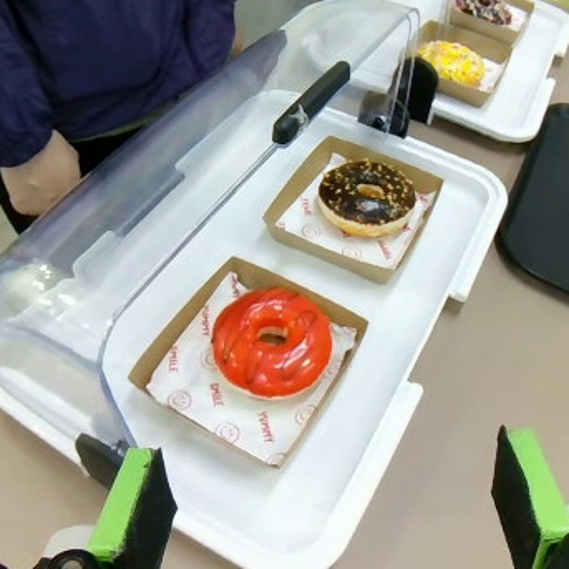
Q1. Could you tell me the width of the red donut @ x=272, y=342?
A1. About 3.5 inches, judging by the image.

